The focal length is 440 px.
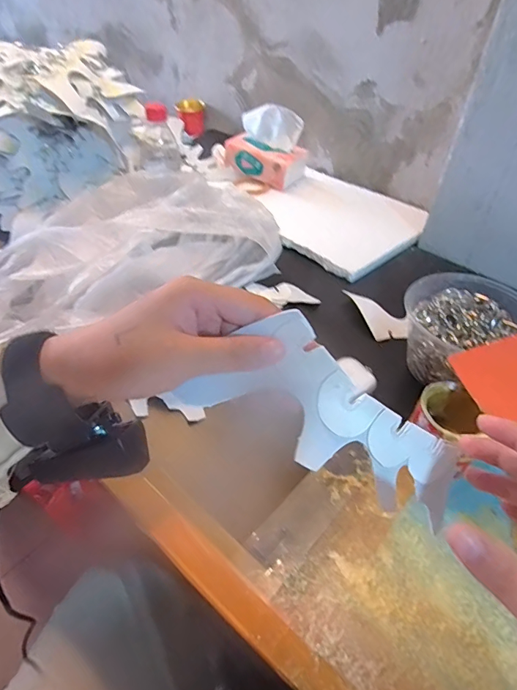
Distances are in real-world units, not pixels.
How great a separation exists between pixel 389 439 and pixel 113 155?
69.3 centimetres

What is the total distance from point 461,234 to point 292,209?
0.931ft

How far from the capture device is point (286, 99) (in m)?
0.89

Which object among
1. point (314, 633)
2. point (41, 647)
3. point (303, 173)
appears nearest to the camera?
point (314, 633)

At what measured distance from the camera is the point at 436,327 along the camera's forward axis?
1.609 feet

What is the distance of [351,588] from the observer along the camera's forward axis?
1.122 feet

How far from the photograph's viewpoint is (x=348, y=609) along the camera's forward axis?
0.33m

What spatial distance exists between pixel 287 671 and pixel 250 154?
2.541 ft

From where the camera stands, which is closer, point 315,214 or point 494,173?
point 494,173

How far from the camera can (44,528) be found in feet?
3.51

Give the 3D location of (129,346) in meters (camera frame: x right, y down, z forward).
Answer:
(-0.067, 0.001, 0.227)

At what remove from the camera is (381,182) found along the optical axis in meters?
0.84

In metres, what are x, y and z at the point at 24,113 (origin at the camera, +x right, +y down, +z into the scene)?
(-0.334, -0.330, 0.622)

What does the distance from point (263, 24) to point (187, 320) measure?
2.822ft

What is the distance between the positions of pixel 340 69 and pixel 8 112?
0.56 m

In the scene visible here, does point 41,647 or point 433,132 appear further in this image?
point 433,132

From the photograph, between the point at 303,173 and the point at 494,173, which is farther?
the point at 303,173

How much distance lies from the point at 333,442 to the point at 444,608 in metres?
0.21

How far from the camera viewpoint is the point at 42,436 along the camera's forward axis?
0.845 ft

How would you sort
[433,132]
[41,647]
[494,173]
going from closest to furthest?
[41,647] < [494,173] < [433,132]

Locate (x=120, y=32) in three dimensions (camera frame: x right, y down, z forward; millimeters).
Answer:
(-354, -802, 1117)

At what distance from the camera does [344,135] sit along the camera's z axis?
851mm

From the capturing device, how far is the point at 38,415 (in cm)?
25.1
